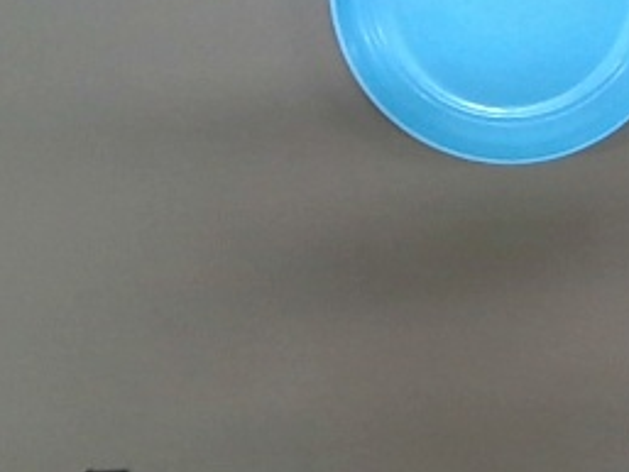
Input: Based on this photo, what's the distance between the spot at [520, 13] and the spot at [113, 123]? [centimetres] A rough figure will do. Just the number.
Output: 25
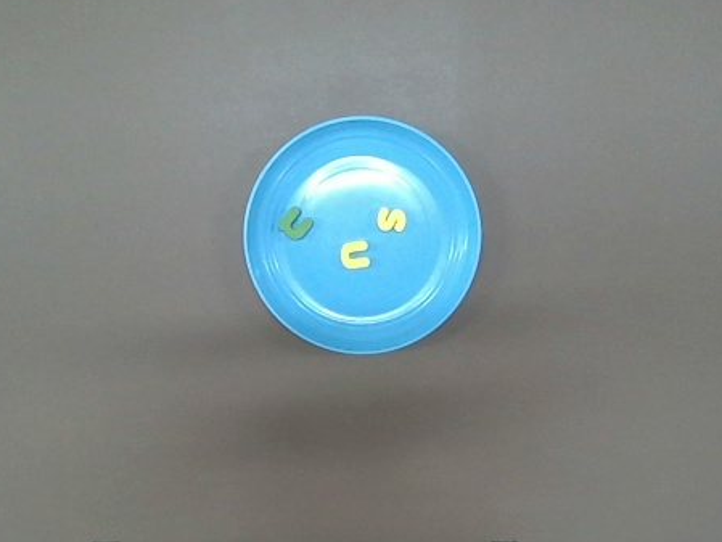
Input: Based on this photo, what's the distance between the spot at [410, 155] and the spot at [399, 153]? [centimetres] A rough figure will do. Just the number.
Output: 1
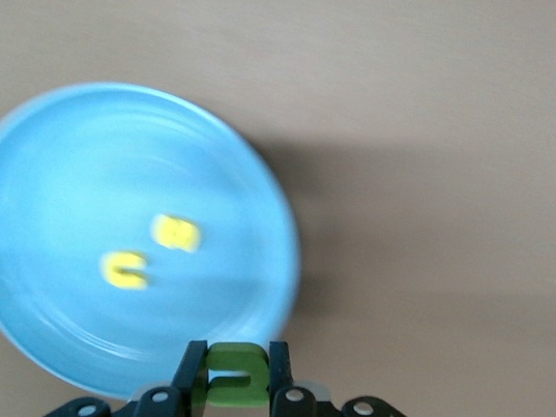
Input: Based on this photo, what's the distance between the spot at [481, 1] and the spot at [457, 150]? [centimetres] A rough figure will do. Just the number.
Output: 8
